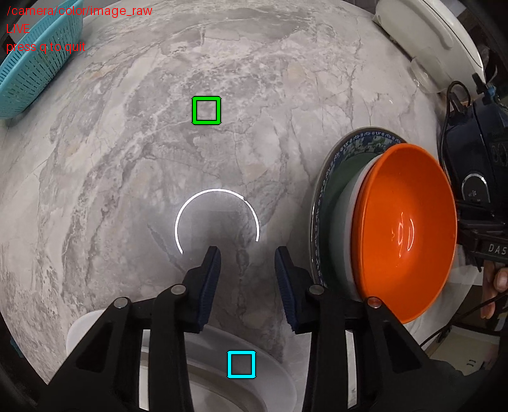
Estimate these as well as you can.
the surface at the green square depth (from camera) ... 14.6 cm
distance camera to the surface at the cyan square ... 10.2 cm
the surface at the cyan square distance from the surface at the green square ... 19.4 cm
